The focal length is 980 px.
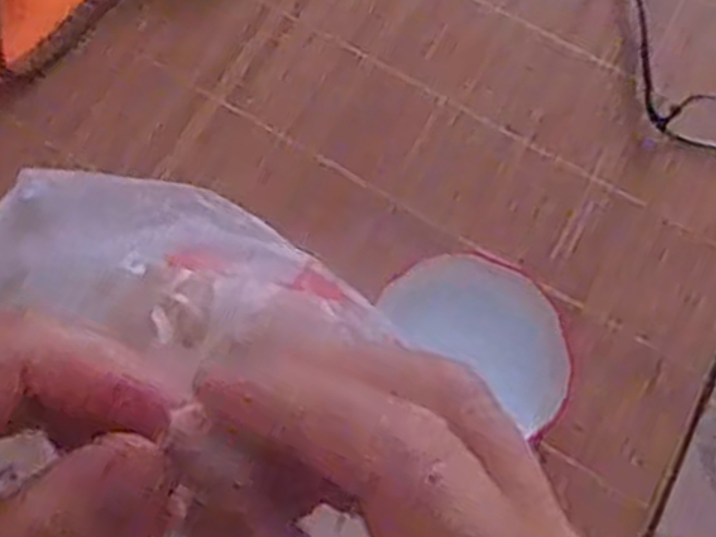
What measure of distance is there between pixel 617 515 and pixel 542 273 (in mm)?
100

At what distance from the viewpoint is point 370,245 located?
1.431 feet

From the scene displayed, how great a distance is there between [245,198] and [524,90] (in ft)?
0.48

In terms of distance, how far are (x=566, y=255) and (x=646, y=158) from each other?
0.07 m

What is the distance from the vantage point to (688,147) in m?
0.47

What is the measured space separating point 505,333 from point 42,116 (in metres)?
0.23

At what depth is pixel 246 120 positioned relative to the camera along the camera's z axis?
44.7 centimetres

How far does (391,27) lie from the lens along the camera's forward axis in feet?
1.56

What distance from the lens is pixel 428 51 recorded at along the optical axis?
1.552 feet

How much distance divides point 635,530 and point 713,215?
14.6 centimetres

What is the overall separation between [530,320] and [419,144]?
3.79 inches

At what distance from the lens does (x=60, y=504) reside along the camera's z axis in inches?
7.56

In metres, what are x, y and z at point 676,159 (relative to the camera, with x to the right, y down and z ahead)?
(0.145, -0.053, 0.472)

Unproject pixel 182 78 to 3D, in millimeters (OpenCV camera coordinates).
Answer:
(-84, -90, 451)

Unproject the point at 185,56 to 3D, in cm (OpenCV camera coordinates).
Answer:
(-8.4, -10.2, 45.6)

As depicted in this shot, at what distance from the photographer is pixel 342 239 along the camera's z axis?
1.429 feet

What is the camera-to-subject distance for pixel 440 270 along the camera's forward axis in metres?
0.42

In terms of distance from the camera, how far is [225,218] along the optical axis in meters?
0.36
